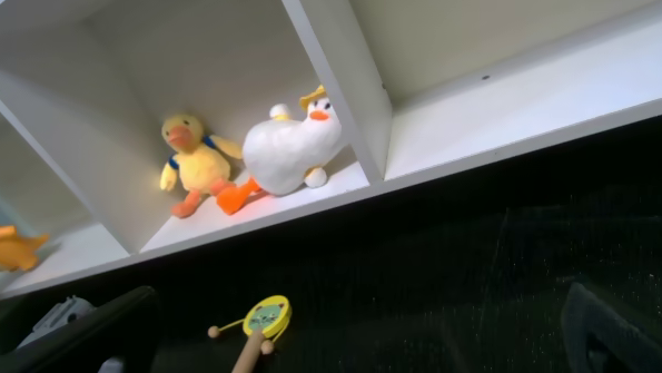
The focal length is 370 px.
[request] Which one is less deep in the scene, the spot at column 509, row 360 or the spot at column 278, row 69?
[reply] spot at column 509, row 360
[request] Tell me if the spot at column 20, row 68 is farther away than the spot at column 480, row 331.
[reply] yes
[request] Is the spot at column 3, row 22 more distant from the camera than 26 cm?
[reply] yes
